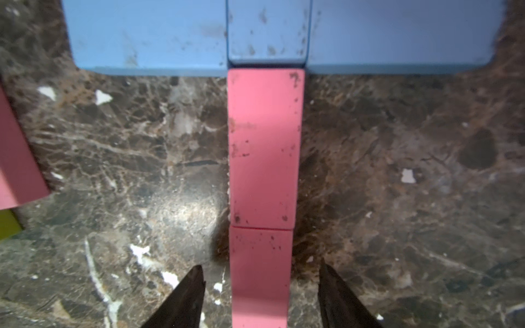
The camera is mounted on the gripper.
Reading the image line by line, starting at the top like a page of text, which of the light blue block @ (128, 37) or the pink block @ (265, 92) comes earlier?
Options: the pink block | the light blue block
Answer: the light blue block
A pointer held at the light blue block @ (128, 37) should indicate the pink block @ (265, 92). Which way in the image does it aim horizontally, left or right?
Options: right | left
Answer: right
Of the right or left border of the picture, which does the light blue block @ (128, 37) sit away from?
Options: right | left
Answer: right
